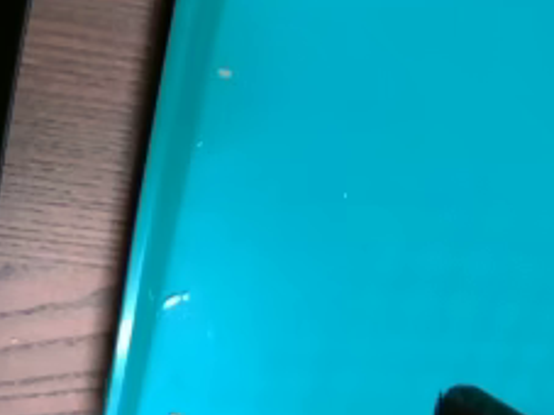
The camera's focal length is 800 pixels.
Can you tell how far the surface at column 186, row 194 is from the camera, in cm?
Close to 25.0 cm.
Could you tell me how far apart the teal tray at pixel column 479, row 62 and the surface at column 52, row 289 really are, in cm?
I'd say 15.3 cm.
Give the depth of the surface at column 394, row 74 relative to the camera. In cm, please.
The depth is 25.3 cm.
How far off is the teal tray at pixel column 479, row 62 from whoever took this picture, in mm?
Close to 259 mm.
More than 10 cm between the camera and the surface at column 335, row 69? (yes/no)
Yes.
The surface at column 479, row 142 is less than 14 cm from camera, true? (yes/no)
No.
